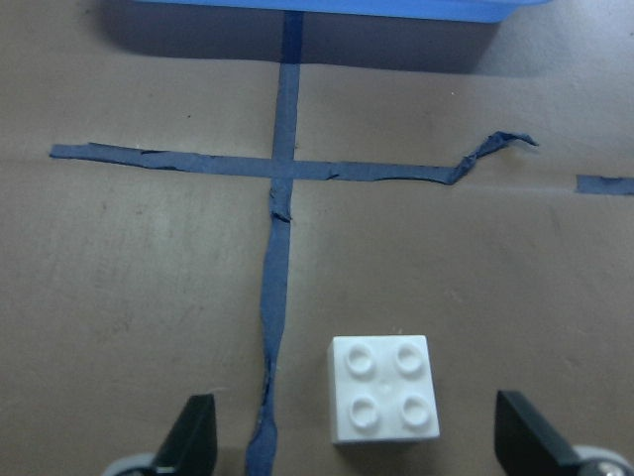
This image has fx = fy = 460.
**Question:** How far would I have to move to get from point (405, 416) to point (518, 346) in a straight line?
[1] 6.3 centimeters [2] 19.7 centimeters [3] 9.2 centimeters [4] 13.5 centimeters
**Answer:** 1

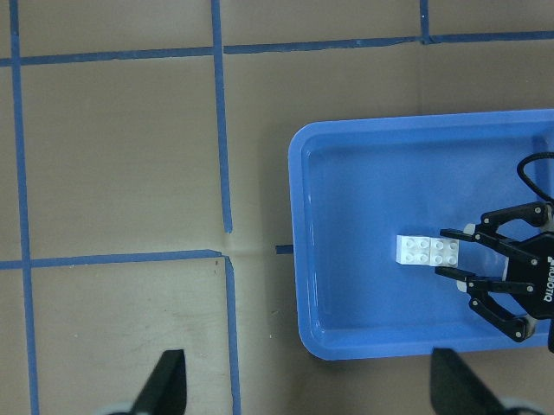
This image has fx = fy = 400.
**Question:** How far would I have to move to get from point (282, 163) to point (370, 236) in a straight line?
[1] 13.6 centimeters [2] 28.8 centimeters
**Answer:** 1

